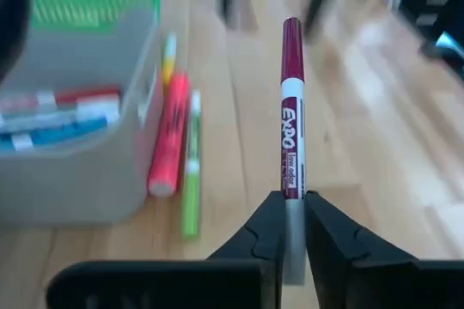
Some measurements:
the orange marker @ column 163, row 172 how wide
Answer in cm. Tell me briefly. Approximately 2 cm.
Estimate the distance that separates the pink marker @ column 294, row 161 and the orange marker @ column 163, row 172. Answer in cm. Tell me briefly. Straight line: 12 cm.
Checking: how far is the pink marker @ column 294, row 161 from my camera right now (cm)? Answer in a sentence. That's 10 cm.
